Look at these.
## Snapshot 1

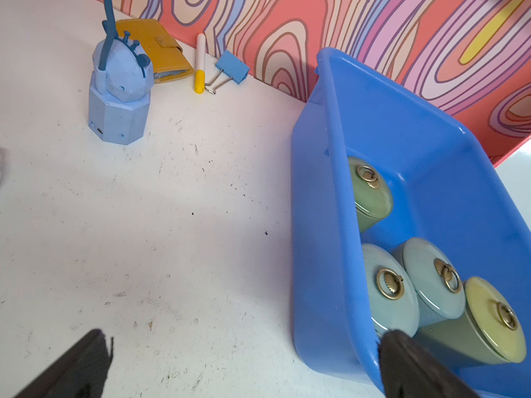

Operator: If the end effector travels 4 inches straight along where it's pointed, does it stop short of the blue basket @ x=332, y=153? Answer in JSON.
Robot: {"estimate": true}
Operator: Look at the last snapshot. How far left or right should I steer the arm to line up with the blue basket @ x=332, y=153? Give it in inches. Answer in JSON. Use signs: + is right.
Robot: {"right_in": 3.4}
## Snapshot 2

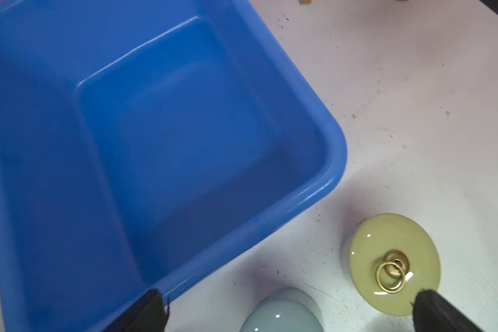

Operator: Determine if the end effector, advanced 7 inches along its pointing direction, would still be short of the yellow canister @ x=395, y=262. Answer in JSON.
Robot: {"estimate": false}
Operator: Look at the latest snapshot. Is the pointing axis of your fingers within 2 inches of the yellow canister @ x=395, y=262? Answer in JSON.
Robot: {"estimate": false}
